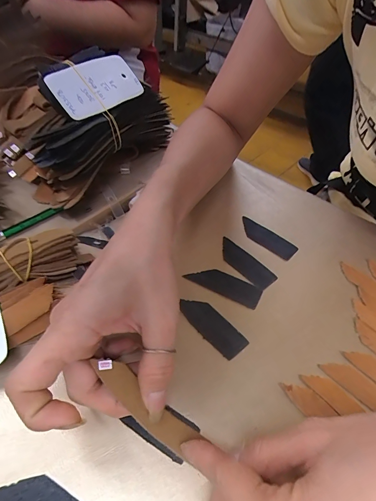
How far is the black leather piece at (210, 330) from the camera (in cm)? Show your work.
Edge pixels: (180, 299), (239, 353)
Actual size ≈ 6.2 cm
Size in pixels = sqrt((239 - 180)^2 + (353 - 299)^2) = 80 px
Focal length ≈ 310 px
Depth = focal length * actual size / size in pixels = 310 * 6.2 / 80 = 24.0 cm
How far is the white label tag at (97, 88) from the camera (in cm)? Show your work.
Edge pixels: (50, 102), (128, 65)
Actual size ≈ 9.3 cm
Size in pixels = sqrt((128 - 50)^2 + (102 - 65)^2) = 86 px
Depth = focal length * actual size / size in pixels = 310 * 9.3 / 86 = 33.5 cm
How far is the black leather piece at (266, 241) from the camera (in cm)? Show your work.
Edge pixels: (242, 218), (297, 252)
Actual size ≈ 6.5 cm
Size in pixels = sqrt((297 - 242)^2 + (252 - 218)^2) = 65 px
Depth = focal length * actual size / size in pixels = 310 * 6.5 / 65 = 31.0 cm
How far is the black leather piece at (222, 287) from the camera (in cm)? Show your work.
Edge pixels: (184, 275), (255, 307)
Actual size ≈ 6.8 cm
Size in pixels = sqrt((255 - 184)^2 + (307 - 275)^2) = 78 px
Depth = focal length * actual size / size in pixels = 310 * 6.8 / 78 = 27.0 cm
